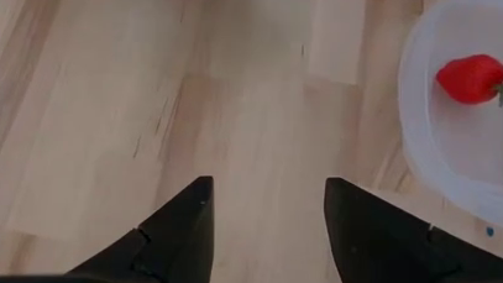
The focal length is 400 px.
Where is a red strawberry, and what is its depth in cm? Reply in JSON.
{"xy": [473, 76], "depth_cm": 28.9}
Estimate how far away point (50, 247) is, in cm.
26.6
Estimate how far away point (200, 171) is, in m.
0.290
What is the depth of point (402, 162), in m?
0.304
